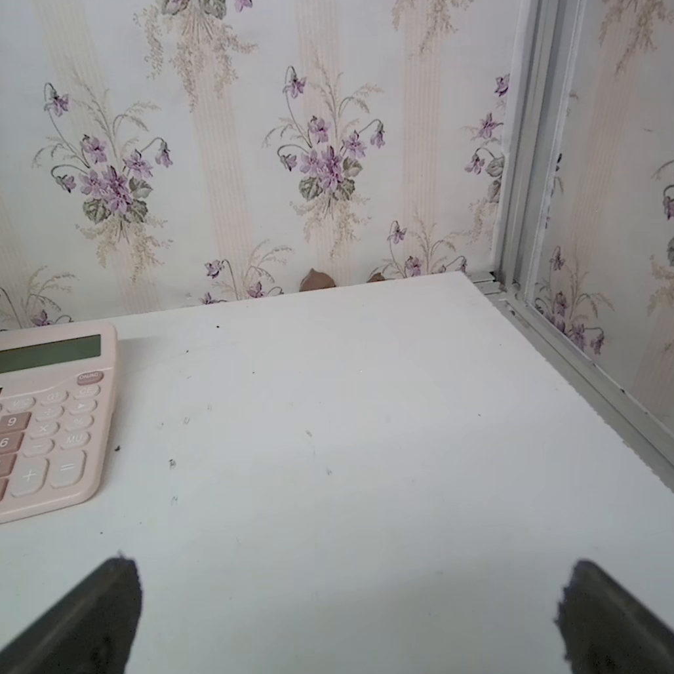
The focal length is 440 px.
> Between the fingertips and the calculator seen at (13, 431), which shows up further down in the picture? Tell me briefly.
In the picture, the fingertips appear further down.
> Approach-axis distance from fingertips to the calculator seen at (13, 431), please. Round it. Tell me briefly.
Something like 17 cm.
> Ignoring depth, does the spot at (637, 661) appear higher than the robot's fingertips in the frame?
No.
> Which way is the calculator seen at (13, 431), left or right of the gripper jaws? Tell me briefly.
Easy: left.
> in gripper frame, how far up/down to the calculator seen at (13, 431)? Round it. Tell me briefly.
Move the gripper 10 cm down.
